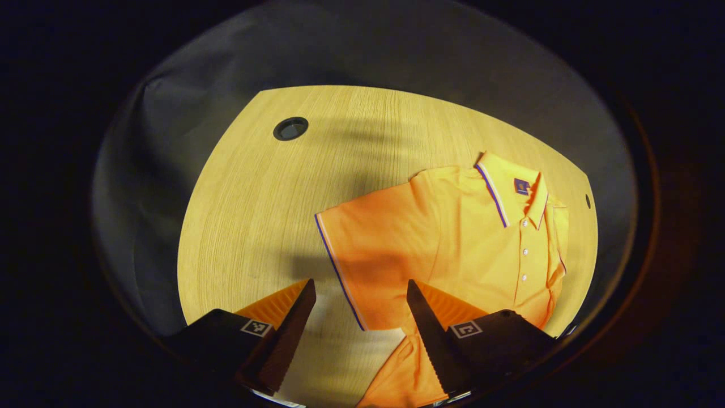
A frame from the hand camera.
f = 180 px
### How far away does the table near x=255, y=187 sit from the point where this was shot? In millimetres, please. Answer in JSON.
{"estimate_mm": 191}

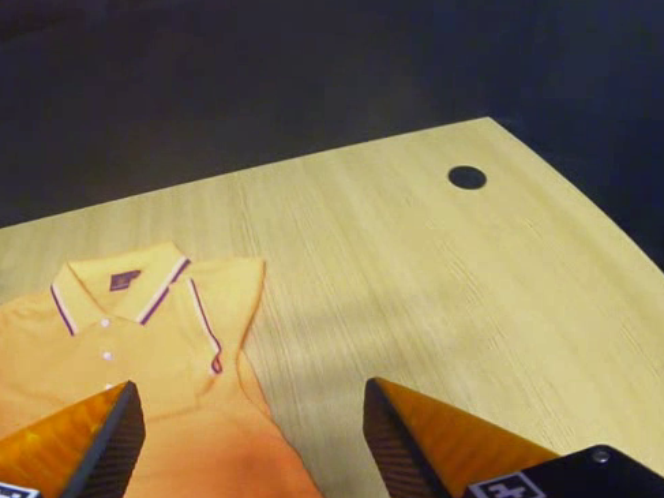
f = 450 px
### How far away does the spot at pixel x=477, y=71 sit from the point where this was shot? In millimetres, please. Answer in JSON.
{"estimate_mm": 571}

